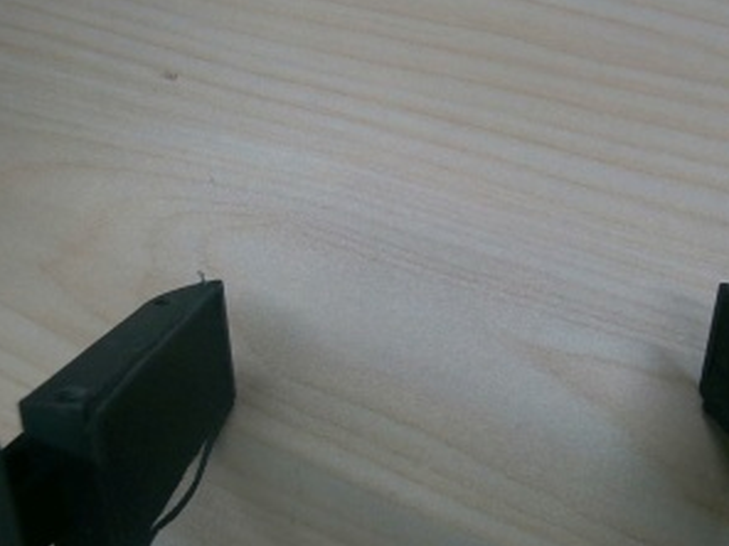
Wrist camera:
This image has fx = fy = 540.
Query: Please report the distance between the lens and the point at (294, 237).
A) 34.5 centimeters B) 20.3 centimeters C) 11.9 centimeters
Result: C) 11.9 centimeters
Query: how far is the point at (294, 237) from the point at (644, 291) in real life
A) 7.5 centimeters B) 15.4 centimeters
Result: A) 7.5 centimeters
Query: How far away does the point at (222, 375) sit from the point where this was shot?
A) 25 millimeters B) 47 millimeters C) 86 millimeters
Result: C) 86 millimeters
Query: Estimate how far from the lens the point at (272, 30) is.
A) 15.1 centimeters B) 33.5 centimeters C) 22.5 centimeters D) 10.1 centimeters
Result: A) 15.1 centimeters
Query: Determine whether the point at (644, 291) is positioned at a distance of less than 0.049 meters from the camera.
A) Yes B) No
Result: B) No
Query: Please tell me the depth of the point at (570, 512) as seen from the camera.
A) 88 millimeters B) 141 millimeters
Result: A) 88 millimeters
